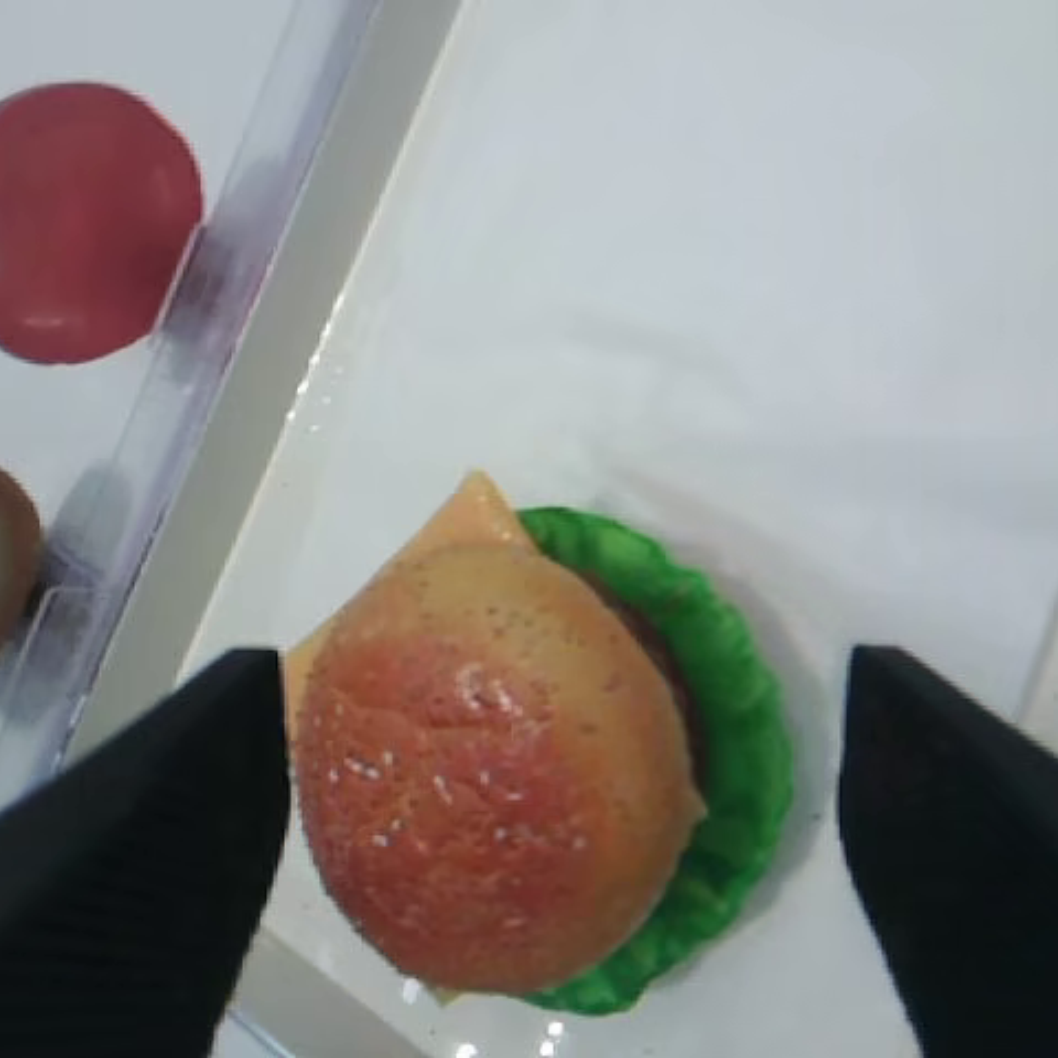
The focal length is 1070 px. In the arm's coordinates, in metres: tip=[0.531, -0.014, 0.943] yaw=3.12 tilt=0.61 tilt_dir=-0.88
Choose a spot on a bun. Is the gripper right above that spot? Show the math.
Bun: at (494, 763)
Spot straight below the gripper: (825, 641)
Offset right in the image ≈ -0.041 m
Offset up in the image ≈ -0.018 m
Image right, in the arm's axes = (cos(yaw), sin(yaw)) = (cos(3.12), sin(3.12)) = (-1.000, 0.022)
Image up, in the arm's axes = (-sin(yaw), cos(yaw)) = (-0.022, -1.000)
Move = offset right × image right + offset up × image up = -0.041 × (-1.000, 0.022) + (-0.018) × (-0.022, -1.000) = (0.041, 0.017) m
Goal = tip + move = (0.531, -0.014) + (0.041, 0.017) = (0.572, 0.003) m
Distance to move = √(0.041² + 0.017²) = 0.044 m
Lined up (within 0.02 m)? 0.044 ≥ 0.02, so no
